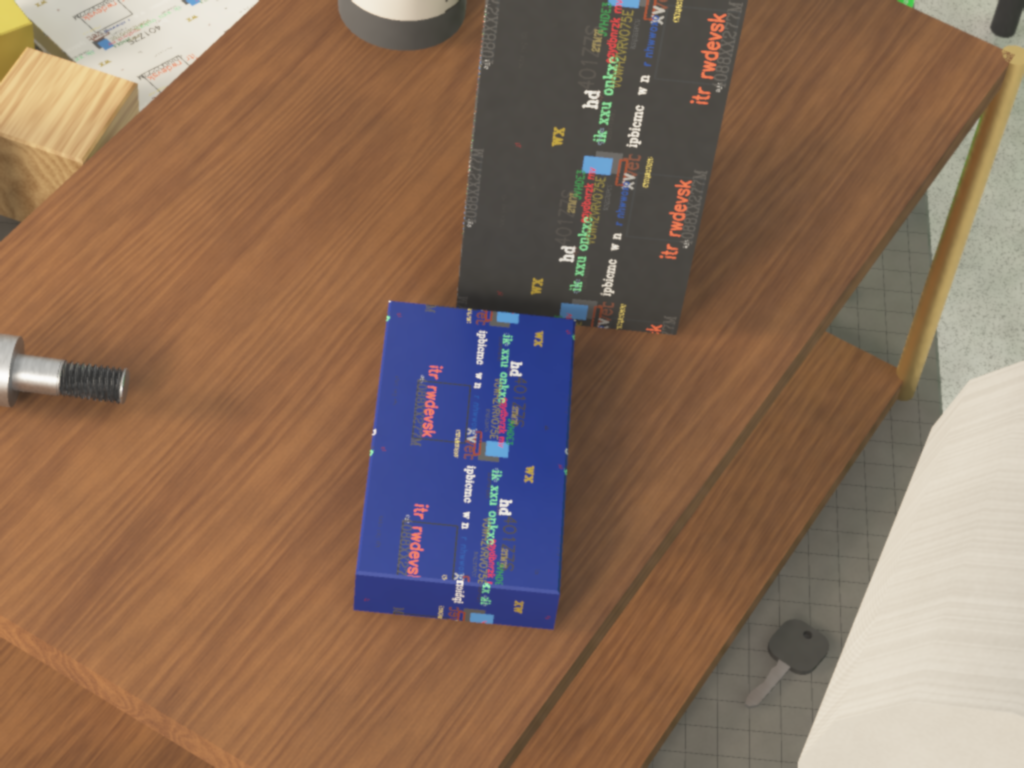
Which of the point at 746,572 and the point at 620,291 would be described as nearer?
the point at 620,291

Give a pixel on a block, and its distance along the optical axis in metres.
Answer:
(54, 125), 1.064 metres

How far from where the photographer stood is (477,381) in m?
0.774

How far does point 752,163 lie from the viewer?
875mm

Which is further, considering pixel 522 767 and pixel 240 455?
pixel 522 767

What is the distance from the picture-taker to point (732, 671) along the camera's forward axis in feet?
3.219

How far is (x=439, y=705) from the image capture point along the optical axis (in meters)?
0.722

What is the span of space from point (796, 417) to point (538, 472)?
31.9 cm

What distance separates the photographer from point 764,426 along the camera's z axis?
41.17 inches

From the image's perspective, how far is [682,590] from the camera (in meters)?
0.988

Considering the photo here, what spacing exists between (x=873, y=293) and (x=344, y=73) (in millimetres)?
332

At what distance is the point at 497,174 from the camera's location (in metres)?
0.764

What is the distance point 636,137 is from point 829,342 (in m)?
0.351

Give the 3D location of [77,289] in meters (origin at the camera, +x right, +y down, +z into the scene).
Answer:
(-0.145, -0.031, 0.811)

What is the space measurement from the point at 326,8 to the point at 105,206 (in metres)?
0.128

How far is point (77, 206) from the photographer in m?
0.834

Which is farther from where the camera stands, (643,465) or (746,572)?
(746,572)

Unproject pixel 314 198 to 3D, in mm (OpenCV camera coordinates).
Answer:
(-69, -64, 846)

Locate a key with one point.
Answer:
[790, 656]
